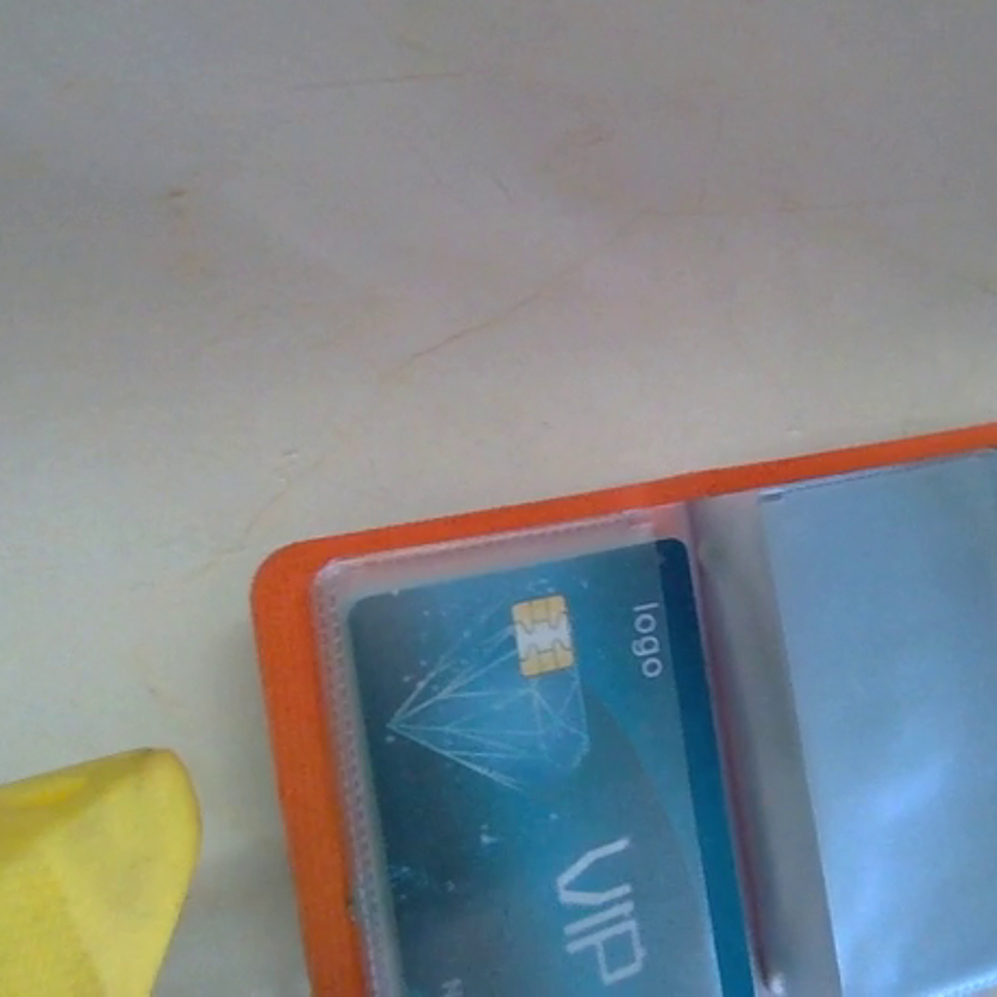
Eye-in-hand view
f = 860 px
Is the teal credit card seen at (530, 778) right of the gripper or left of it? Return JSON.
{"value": "left"}
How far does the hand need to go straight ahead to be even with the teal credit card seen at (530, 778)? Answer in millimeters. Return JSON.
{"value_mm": 13}
